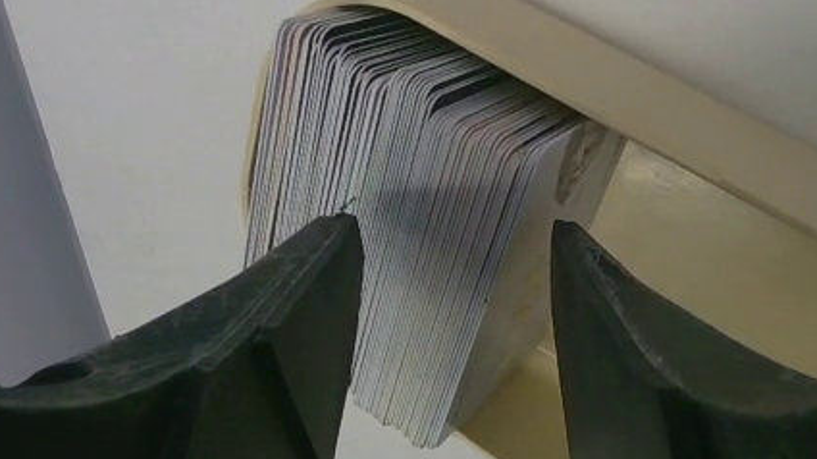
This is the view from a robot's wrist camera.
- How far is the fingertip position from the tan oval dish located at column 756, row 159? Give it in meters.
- 0.06 meters, roughly.
